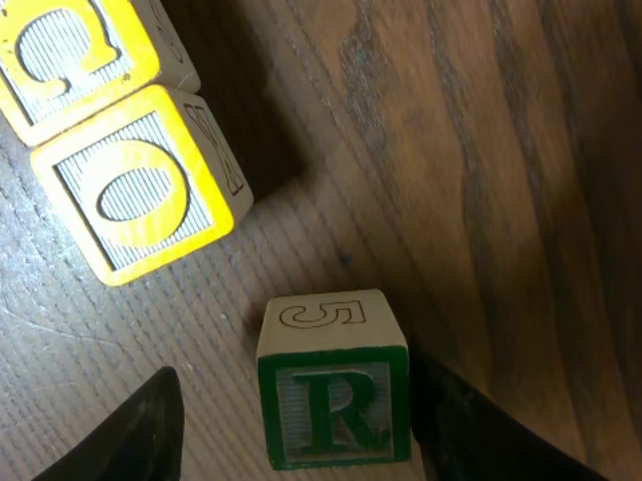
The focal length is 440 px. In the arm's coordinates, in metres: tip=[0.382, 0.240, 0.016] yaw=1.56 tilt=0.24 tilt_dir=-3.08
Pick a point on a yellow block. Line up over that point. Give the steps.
Yellow block: pixel (66, 54)
Spot straight below the gripper: (282, 397)
Error right in the image ≈ -0.037 m
Error up in the image ≈ 0.070 m
Image right, in the arm's axes = (cos(yaw), sin(yaw)) = (cos(1.56), sin(1.56)) = (0.011, 1.000)
Image up, in the arm's axes = (-sin(yaw), cos(yaw)) = (-1.000, 0.011)
Move = error right × image right + error up × image up = -0.037 × (0.011, 1.000) + 0.070 × (-1.000, 0.011) = (-0.070, -0.036) m
Target = tip + move = (0.382, 0.240) + (-0.070, -0.036) = (0.312, 0.204) m
Distance to move = √((-0.070)² + (-0.036)²) = 0.079 m
Lined up before moving (within 0.02 m)? 0.079 ≥ 0.02, so no
